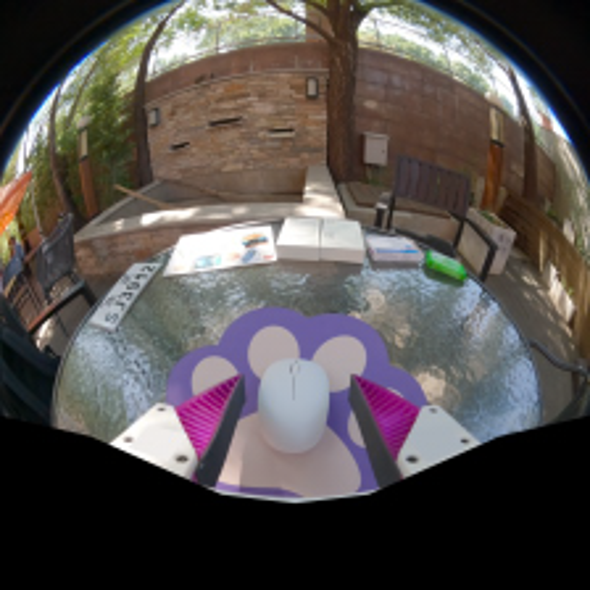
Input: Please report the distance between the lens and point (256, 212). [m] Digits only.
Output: 1.28
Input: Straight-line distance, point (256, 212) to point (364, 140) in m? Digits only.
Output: 2.21
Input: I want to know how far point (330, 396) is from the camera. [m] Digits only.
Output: 0.22
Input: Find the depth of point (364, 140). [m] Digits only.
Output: 2.42
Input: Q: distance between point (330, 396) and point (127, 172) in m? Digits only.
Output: 3.72
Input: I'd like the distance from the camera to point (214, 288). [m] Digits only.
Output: 0.35
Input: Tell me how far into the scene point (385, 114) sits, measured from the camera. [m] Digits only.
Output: 2.21
